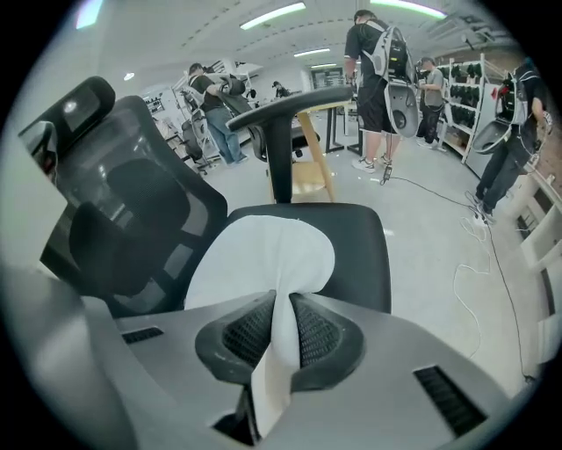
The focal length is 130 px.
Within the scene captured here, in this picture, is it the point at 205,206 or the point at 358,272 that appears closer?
the point at 358,272

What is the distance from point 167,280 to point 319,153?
2.450 feet

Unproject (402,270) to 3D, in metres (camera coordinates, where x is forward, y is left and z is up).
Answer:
(0.612, -0.705, -0.263)

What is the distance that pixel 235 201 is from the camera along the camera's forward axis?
1.394 m

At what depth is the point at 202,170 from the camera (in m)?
2.355

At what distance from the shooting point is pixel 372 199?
3.234 ft

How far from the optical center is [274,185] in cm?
34.5

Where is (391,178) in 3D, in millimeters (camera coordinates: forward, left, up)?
(1097, -1094, 485)

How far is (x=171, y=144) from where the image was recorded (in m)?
2.310

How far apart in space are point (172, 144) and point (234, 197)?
2818 millimetres

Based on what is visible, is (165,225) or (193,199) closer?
(165,225)

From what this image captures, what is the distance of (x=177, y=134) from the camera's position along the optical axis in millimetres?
2320

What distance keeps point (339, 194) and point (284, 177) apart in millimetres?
924

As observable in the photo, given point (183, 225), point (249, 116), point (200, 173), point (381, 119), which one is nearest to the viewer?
point (249, 116)

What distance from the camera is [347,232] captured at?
0.826ft

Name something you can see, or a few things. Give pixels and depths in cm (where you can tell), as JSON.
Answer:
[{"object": "seat", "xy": [360, 246], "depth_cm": 22.9}, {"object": "cushion", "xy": [263, 255]}]

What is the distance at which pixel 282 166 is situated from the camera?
0.974 ft

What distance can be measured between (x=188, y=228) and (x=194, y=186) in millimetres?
122
